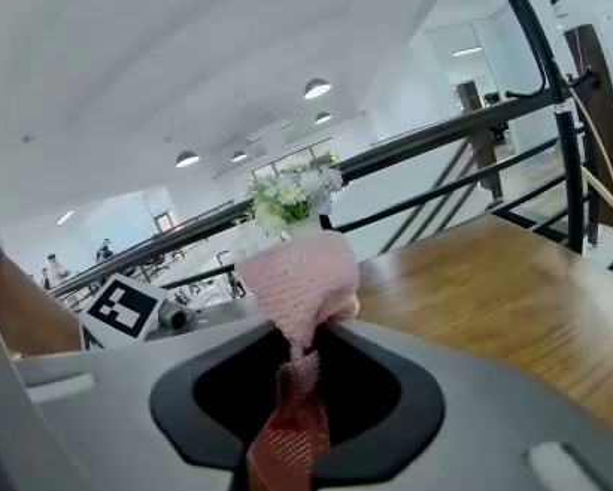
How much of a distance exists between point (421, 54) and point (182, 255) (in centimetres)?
691.1

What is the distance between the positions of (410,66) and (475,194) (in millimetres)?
2339

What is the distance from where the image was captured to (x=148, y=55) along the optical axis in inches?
87.18

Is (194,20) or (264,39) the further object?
(264,39)

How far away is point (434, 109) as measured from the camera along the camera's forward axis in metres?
2.75

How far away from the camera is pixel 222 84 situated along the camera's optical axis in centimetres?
381.8

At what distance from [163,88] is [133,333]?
485.1 centimetres

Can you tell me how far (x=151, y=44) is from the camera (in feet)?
6.66

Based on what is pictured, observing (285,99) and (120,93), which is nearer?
(120,93)

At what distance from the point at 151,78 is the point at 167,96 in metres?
0.67

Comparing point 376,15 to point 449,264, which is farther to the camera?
point 376,15

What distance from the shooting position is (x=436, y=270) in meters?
0.49

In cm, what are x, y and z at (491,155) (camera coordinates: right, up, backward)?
(194.9, 85.8, -184.0)

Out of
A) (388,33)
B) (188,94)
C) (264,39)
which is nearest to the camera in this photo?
(388,33)

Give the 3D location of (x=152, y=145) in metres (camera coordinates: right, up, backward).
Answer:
(-3.791, 2.312, -4.514)

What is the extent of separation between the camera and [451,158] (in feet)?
6.57

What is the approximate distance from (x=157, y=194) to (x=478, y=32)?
26.695 ft

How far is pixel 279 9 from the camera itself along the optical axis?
2.35 metres

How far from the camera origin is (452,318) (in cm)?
35.9

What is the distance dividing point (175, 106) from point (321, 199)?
525.6 centimetres

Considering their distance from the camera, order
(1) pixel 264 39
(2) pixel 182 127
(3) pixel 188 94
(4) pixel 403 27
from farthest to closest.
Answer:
(2) pixel 182 127, (3) pixel 188 94, (1) pixel 264 39, (4) pixel 403 27

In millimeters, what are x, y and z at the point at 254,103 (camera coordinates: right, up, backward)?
(-1361, 3589, -4969)

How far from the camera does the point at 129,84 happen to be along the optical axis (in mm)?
2557
